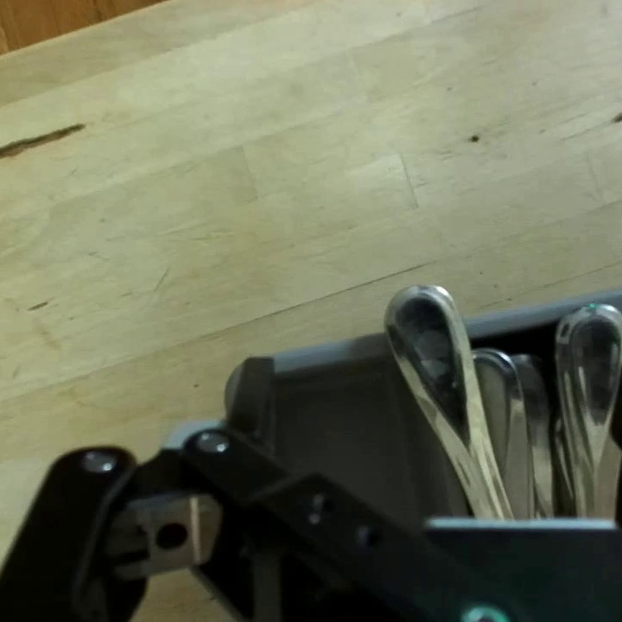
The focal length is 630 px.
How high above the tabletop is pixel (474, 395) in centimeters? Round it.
About 5 cm
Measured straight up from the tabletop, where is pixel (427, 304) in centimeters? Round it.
About 5 cm
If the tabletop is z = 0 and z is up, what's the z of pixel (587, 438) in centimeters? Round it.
About 4 cm
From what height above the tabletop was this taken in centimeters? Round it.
About 25 cm
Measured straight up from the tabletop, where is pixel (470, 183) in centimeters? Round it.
About 0 cm
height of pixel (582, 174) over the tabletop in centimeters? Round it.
About 0 cm
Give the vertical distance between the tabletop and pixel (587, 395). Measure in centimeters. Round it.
About 4 cm
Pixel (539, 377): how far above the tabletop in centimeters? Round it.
About 4 cm
